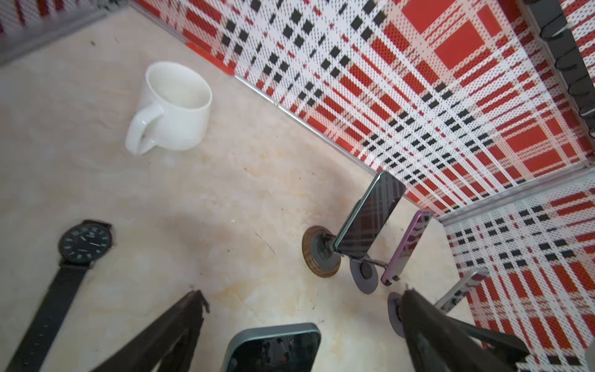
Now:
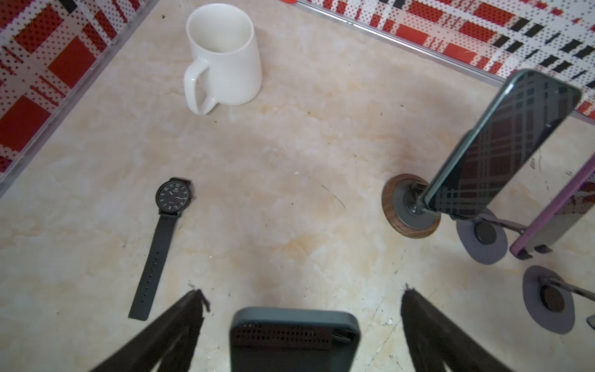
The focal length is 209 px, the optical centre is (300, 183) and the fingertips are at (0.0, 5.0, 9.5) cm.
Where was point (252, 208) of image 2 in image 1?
[186, 255]
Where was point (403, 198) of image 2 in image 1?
[317, 245]
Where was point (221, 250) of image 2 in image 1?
[145, 306]
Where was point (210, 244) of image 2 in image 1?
[131, 299]
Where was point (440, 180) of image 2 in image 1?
[345, 231]
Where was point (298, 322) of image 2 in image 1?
[284, 334]
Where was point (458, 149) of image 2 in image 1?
[354, 210]
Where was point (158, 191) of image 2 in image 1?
[63, 236]
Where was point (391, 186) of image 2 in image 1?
[308, 235]
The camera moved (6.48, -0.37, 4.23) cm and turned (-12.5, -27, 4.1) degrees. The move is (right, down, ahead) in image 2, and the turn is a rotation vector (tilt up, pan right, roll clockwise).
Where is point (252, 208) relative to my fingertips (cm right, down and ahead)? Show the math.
Same point in image 1: (186, 255)
Lens distortion: small
With the camera's turn undone = (186, 255) rotated by (12.5, 27, -4.1) degrees = (300, 204)
Shift in x = 300 - 252 = 48 px
Pixels from centre = 300 - 300 = 0 px
Depth = (focal length * move right - pixels from centre * move ahead) / shift = (209 * 6.48 - 0 * 4.23) / 48 = (1354.32 - 0) / 48 = 1354.32 / 48 = 28.2 cm
Right of the camera ≈ -6.5 cm
Down from the camera ≈ 3.1 cm
Offset = (right, down, depth) - fingertips = (-6.5, 3.1, 28.2) - (0.0, 5.0, 9.5) = (-6.5, -1.9, 18.7) cm
Between the fingers? no
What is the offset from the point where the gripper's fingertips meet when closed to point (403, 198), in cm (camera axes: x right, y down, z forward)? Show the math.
Same point in image 1: (317, 245)
Lens distortion: small
With the camera's turn undone = (317, 245) rotated by (12.5, 27, -4.1) degrees = (429, 198)
Shift in x = 429 - 403 = 26 px
Pixels from centre = 429 - 300 = 129 px
Depth = (focal length * move right - pixels from centre * move ahead) / shift = (209 * 6.48 - 129 * 4.23) / 26 = (1354.32 - 545.67) / 26 = 808.65 / 26 = 31.1 cm
Right of the camera ≈ 15.4 cm
Down from the camera ≈ 2.0 cm
Offset = (right, down, depth) - fingertips = (15.4, 2.0, 31.1) - (0.0, 5.0, 9.5) = (15.4, -3.0, 21.6) cm
Between the fingers? no
